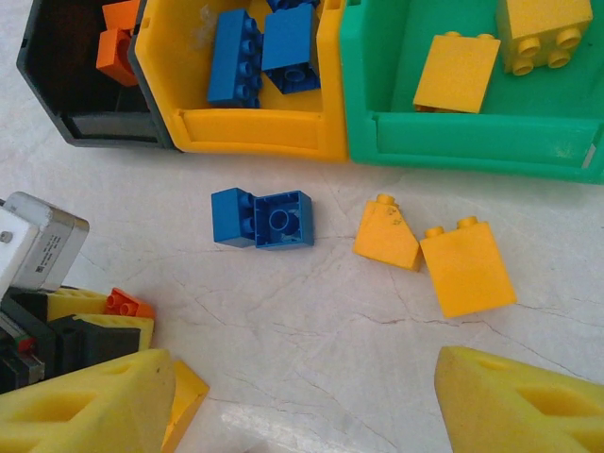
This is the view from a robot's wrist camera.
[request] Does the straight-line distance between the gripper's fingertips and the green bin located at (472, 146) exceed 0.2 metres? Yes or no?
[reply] no
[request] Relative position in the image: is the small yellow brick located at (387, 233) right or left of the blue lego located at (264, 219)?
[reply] right
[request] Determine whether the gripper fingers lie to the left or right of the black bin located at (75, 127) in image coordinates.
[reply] right
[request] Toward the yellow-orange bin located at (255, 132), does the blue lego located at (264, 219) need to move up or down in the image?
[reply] up
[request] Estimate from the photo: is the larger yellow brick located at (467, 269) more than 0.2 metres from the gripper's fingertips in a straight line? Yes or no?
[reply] no
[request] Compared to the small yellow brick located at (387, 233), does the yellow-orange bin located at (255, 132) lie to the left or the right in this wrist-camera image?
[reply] left
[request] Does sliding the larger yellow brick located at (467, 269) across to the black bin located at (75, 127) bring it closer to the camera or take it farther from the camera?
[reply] farther
